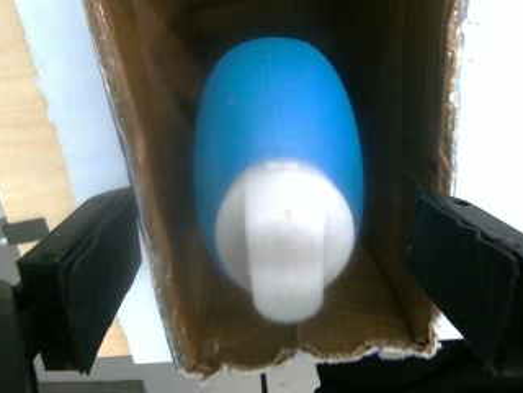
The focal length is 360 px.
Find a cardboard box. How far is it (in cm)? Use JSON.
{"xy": [386, 41], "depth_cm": 13.6}
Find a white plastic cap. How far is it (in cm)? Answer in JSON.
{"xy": [285, 221], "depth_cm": 8.2}
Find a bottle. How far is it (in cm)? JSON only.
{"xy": [278, 171], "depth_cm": 8.4}
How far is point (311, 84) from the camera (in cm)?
10.1
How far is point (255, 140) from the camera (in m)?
0.091
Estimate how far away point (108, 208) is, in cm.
8.9
